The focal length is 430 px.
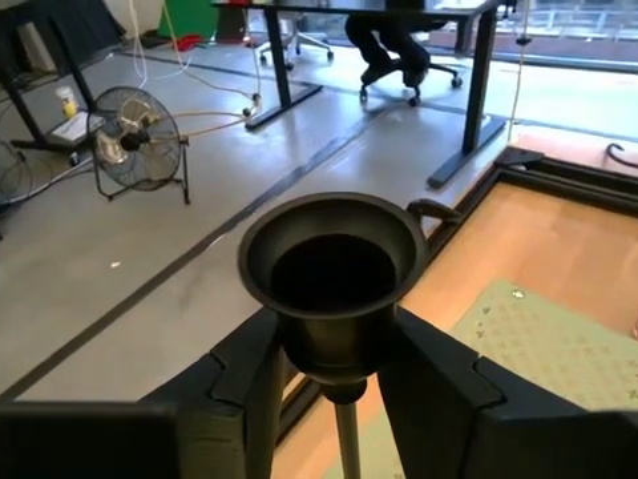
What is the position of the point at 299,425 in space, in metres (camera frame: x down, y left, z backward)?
(0.189, 0.021, -0.436)

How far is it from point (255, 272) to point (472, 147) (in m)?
2.460

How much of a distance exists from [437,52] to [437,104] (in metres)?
0.663

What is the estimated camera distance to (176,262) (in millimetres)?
1919

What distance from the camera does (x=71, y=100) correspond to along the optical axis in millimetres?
3068

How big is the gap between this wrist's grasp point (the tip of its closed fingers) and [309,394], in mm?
370

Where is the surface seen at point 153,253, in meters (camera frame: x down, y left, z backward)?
(0.066, 0.787, -1.983)

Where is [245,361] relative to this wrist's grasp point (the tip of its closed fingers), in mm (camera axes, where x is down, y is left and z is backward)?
(0, 14, 40)

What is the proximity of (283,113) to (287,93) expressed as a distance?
0.147 m

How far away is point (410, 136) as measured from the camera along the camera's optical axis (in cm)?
262.4

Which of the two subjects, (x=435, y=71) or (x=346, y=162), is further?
(x=435, y=71)

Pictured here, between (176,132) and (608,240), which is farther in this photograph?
(176,132)

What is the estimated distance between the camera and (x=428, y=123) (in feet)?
8.955

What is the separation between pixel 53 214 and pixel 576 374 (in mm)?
2614

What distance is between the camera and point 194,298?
5.705ft

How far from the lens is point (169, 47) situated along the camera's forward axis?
4.484 metres

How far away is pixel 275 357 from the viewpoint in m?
0.081

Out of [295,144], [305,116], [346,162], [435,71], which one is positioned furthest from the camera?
[435,71]

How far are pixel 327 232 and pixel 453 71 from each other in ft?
11.196

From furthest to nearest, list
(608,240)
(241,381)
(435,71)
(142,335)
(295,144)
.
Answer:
(435,71) > (295,144) > (142,335) > (608,240) > (241,381)

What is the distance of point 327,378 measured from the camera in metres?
0.090

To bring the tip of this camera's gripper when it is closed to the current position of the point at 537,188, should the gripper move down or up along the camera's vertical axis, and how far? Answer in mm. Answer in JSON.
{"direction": "up", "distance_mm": 100}

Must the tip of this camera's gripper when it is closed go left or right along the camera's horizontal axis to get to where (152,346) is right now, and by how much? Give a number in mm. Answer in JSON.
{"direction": "left", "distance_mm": 630}

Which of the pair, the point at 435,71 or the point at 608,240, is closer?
the point at 608,240

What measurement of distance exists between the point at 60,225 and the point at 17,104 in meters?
1.135

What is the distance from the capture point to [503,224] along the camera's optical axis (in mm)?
645

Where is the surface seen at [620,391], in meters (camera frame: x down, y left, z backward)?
(0.101, -0.199, -0.297)
